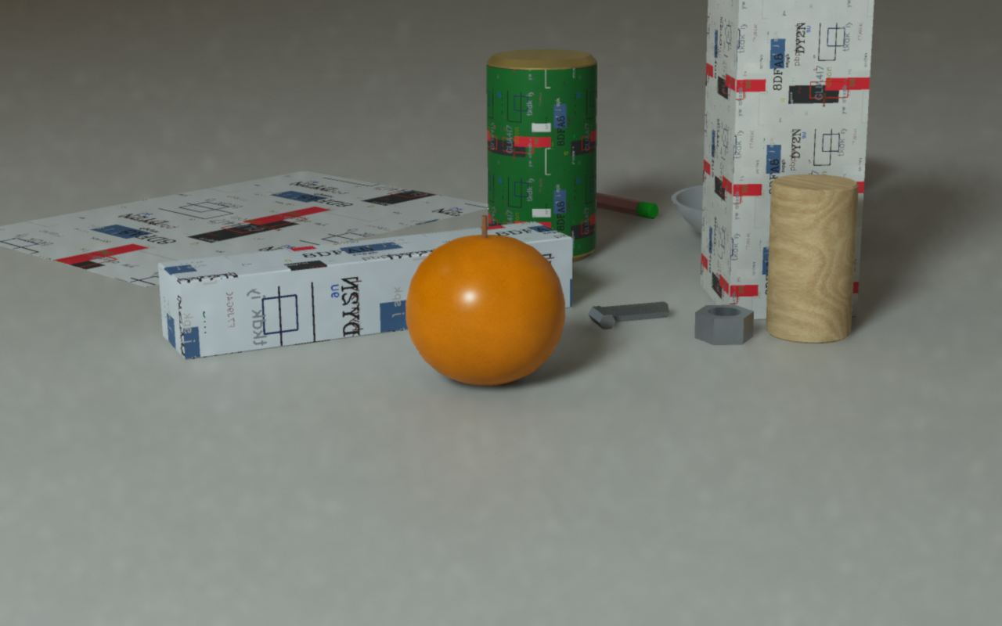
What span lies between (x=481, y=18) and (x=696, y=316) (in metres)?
1.794

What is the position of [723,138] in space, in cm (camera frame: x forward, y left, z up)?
(82.9, -11.6, 9.1)

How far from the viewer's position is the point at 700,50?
2.056 meters

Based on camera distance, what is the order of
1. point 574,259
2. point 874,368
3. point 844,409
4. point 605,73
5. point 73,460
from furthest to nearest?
1. point 605,73
2. point 574,259
3. point 874,368
4. point 844,409
5. point 73,460

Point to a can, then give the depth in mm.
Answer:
(543, 142), 926 mm

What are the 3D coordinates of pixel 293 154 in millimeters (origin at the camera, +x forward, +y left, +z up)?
(1328, 174, 133)

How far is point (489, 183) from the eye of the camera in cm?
95.7

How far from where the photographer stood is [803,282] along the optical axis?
78.1cm

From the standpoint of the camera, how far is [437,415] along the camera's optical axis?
691 millimetres

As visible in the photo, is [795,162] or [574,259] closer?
[795,162]

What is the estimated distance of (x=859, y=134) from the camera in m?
0.808

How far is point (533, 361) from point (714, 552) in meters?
0.184

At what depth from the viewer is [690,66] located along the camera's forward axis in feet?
6.218

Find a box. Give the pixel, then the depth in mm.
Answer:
(313, 290), 791 mm

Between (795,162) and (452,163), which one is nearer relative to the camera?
(795,162)

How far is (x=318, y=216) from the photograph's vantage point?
3.572 feet

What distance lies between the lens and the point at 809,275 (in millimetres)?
780

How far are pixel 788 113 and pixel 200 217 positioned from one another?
455 mm

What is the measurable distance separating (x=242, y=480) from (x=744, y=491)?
194 mm
